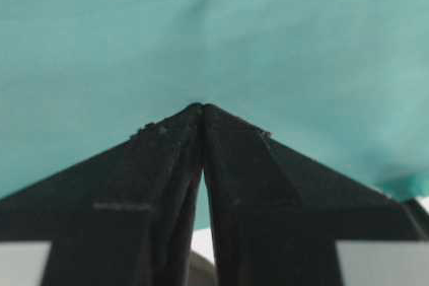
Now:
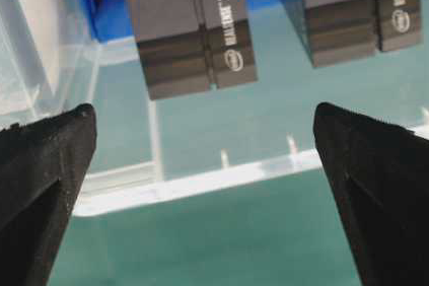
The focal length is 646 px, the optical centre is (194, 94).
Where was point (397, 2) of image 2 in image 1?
out of view
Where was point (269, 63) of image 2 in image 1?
out of view
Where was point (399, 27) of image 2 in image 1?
out of view
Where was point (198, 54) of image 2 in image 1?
out of view
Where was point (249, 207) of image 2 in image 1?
[342, 20]
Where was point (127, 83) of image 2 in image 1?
out of view
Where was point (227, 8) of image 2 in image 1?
out of view
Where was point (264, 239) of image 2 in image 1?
[344, 57]
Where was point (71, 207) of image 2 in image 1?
on the gripper
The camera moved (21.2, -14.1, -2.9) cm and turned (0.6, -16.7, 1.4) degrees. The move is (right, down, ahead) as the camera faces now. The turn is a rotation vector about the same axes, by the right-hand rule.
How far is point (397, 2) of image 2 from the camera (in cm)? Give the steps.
In image 1: out of view, so can't triangulate
Depth ≈ 29.4 cm
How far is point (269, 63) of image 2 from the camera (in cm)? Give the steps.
In image 1: out of view, so can't triangulate
Depth ≈ 33.5 cm
